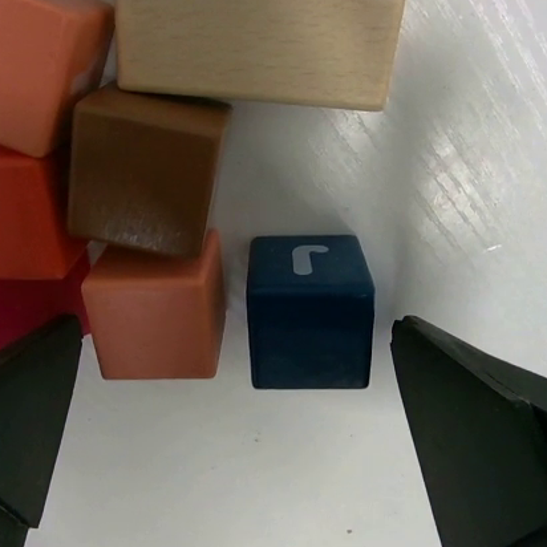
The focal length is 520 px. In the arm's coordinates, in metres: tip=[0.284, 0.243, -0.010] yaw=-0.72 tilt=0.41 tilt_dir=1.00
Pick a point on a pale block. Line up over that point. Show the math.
Pale block: pixel (233, 23)
Going straight down, the gripper lands at: (234, 325)
Offset right in the picture ~ 0.001 m
Offset up in the picture ~ 0.079 m
Picture right, in the arm's axes = (cos(yaw), sin(yaw)) = (cos(-0.72), sin(-0.72)) = (0.752, -0.659)
Picture up, in the arm's axes = (-sin(yaw), cos(yaw)) = (0.659, 0.752)
Move = offset right * picture right + offset up * picture up = 0.001 * (0.752, -0.659) + 0.079 * (0.659, 0.752) = (0.053, 0.059) m
New position = tip + move = (0.284, 0.243) + (0.053, 0.059) = (0.337, 0.302) m
Distance to move = sqrt(0.053**2 + 0.059**2) = 0.079 m
Already lined up (within 0.02 m)? 0.079 >= 0.02, so no
